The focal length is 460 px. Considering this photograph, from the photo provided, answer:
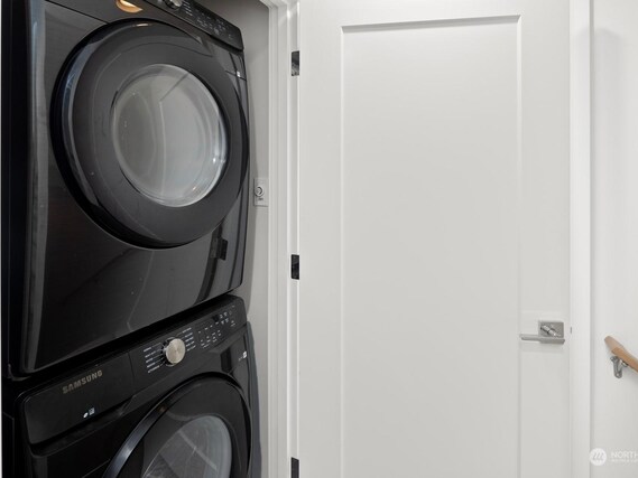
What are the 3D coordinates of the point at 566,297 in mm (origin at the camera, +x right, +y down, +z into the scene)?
(752, 177, 1400)

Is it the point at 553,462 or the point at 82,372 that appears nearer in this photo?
the point at 82,372

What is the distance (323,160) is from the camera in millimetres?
1531

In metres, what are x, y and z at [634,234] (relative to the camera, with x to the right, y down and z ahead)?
(0.99, -0.01, 1.46)

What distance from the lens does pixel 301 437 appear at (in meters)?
1.59

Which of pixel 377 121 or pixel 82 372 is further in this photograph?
pixel 377 121

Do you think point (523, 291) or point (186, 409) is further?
point (523, 291)

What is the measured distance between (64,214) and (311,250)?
911mm

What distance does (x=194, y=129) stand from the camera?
3.59 ft

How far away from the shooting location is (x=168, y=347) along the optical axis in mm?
1002

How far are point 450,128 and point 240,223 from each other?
72 cm

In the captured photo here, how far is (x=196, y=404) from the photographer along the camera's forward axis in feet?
3.46

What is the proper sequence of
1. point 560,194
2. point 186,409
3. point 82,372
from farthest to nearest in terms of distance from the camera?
point 560,194
point 186,409
point 82,372

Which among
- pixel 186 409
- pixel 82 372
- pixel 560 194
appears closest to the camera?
pixel 82 372

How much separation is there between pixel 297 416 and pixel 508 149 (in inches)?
43.9

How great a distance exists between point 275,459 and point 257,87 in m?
1.26

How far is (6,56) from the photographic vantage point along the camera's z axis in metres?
0.68

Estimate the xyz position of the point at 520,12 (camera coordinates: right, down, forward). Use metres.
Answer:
(0.60, -0.68, 1.38)

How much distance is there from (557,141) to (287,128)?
84 centimetres

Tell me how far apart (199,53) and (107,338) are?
0.66 metres

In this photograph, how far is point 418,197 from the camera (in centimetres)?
148

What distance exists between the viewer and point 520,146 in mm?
1405

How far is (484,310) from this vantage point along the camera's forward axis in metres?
1.45
